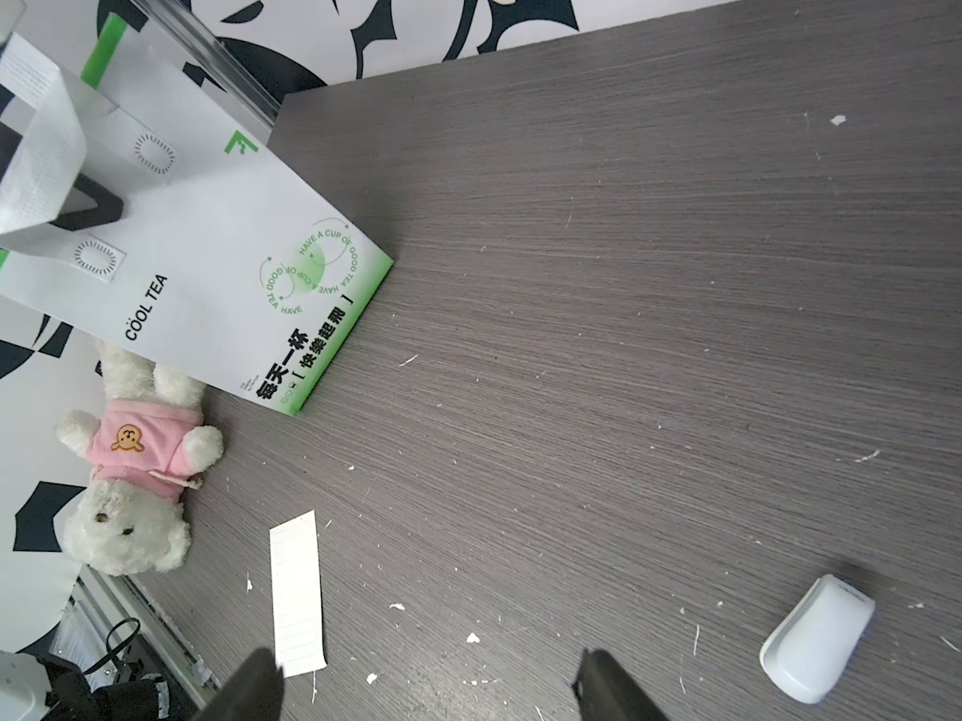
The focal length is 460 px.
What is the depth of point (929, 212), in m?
0.26
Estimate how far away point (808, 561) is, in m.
0.26
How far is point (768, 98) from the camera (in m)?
0.33
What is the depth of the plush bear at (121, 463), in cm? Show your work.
Actual span ≈ 16.4 cm
Opposite edges: (63, 442), (188, 487)
Span in the image = √((188 - 63)² + (487 - 442)²) = 133 px
Depth = focal length · actual span / span in the image = 460 · 16.4 / 133 = 56.7 cm
